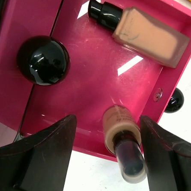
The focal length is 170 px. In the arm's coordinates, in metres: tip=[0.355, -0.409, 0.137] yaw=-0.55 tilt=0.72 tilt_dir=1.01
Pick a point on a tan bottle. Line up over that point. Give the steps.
Tan bottle: at (123, 140)
Going straight down, the gripper lands at: (108, 106)
Error right in the picture ≈ 0.014 m
Error up in the picture ≈ -0.019 m
Picture right, in the arm's axes = (cos(yaw), sin(yaw)) = (cos(-0.55), sin(-0.55)) = (0.853, -0.523)
Picture up, in the arm's axes = (-sin(yaw), cos(yaw)) = (0.523, 0.853)
Move = error right × picture right + error up × picture up = 0.014 × (0.853, -0.523) + (-0.019) × (0.523, 0.853) = (0.002, -0.024) m
Target = tip + move = (0.355, -0.409) + (0.002, -0.024) = (0.357, -0.433) m
Length of the move = √(0.002² + (-0.024)²) = 0.024 m
Lined up before moving (within 0.02 m)? 0.024 ≥ 0.02, so no
